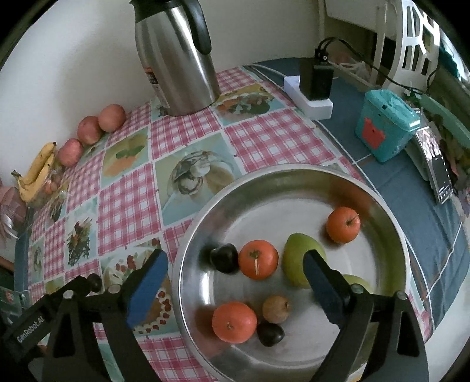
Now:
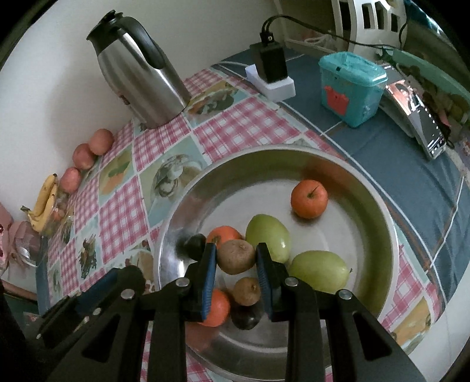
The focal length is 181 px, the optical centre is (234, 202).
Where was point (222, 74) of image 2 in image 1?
[255, 77]
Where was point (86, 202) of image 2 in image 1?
[85, 179]
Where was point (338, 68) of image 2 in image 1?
[384, 107]
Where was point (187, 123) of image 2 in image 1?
[216, 119]
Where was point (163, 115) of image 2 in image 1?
[189, 104]
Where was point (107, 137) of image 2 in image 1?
[120, 115]
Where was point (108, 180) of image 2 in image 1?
[115, 161]
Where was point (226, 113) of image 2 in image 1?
[261, 119]
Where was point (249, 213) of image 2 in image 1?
[282, 228]
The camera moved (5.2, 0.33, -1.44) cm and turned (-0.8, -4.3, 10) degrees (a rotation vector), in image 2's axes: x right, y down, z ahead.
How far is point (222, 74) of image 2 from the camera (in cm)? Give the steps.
Match in image 1: (255, 77)
Lens distortion: too large to triangulate
Depth ≈ 34.4 cm
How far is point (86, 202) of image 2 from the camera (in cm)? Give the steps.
Match in image 1: (85, 179)
Lens distortion: too large to triangulate
Depth ≈ 32.2 cm
